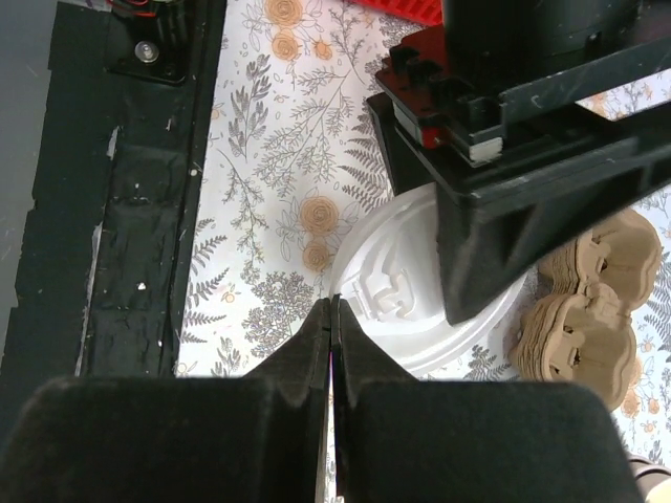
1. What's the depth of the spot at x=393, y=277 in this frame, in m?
About 0.170 m
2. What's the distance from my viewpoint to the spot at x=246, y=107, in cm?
About 39.8 cm
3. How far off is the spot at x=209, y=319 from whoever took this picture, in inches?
About 14.6 in
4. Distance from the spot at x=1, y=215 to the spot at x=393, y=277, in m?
About 0.342 m
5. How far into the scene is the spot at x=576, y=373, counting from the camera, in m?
About 0.429 m
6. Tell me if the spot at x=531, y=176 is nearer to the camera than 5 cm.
No
